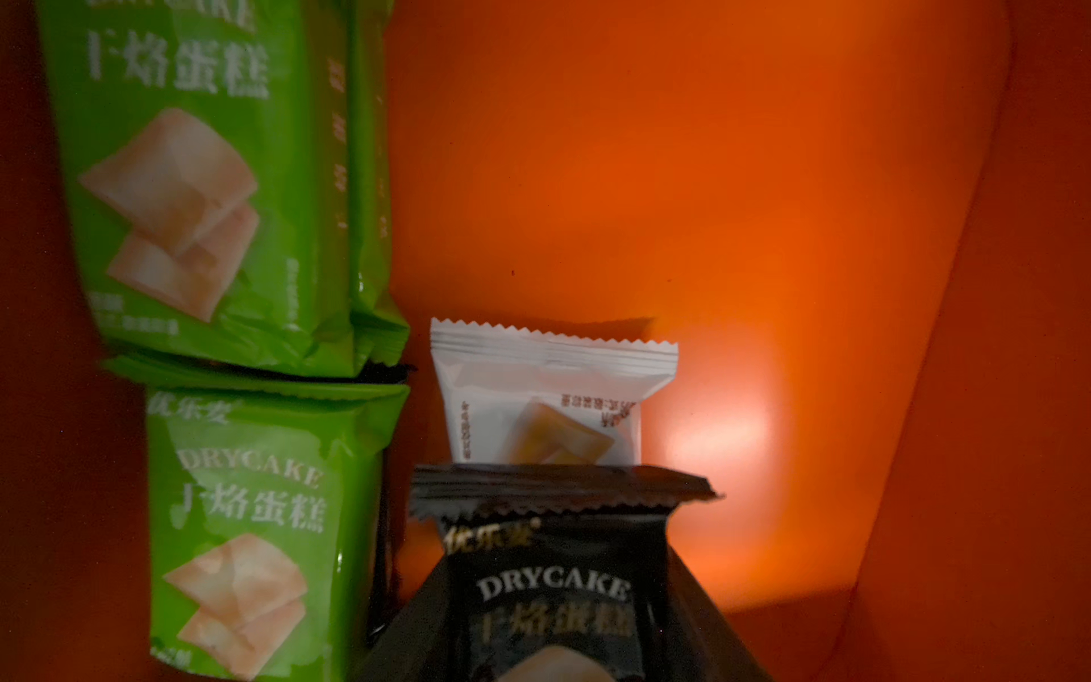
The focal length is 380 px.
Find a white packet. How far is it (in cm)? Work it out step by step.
Location: (548, 402)
Opposite edges: (441, 390), (640, 407)
Size in pixels = √((640 - 441)² + (407 - 390)²) = 200 px
Physical size ≈ 4.7 cm
Depth = focal length · physical size / size in pixels = 380 · 4.7 / 200 = 8.9 cm
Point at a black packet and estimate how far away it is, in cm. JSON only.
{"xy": [555, 627], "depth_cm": 6.6}
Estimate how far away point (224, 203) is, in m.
0.065
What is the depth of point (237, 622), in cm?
8.2
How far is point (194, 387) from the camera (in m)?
0.073
